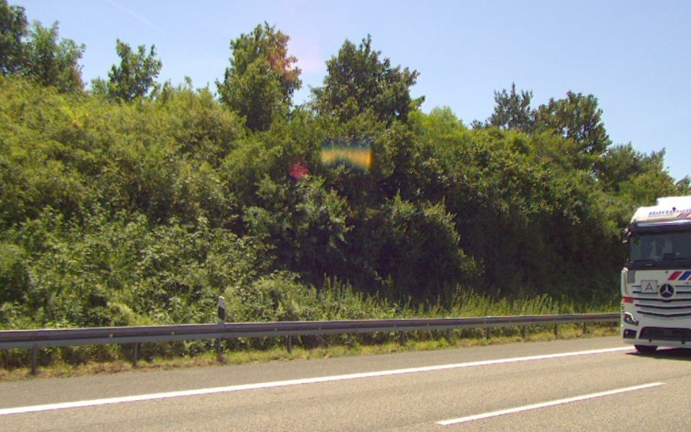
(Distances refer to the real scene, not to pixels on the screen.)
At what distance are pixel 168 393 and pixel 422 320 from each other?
10.2 metres

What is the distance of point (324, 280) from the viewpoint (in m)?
23.5

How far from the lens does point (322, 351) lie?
1609 centimetres

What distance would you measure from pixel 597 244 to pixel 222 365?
28190 millimetres

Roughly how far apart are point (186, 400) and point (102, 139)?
14.4 m

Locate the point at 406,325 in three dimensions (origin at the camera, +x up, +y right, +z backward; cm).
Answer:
(-277, 161, -1860)

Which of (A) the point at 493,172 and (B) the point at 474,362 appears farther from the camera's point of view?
(A) the point at 493,172

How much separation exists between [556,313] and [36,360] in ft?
56.1

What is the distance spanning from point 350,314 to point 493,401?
436 inches

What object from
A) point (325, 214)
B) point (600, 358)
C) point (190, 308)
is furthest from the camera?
point (325, 214)

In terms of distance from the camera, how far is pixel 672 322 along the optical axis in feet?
57.2

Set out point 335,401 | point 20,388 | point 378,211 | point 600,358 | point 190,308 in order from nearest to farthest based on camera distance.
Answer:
point 335,401 → point 20,388 → point 600,358 → point 190,308 → point 378,211

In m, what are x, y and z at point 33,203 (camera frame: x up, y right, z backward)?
(0.33, -8.29, -18.36)

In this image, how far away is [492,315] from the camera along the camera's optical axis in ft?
69.8

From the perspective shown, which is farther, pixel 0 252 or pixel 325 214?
pixel 325 214

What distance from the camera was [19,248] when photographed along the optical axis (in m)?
15.3

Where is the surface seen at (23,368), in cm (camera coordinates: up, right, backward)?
(-270, -596, -1251)

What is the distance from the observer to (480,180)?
97.5ft

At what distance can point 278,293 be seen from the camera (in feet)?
63.2

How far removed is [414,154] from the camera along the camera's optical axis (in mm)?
27222

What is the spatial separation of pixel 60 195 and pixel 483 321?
12.5m

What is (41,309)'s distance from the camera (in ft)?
48.2

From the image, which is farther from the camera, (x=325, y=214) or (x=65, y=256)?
(x=325, y=214)
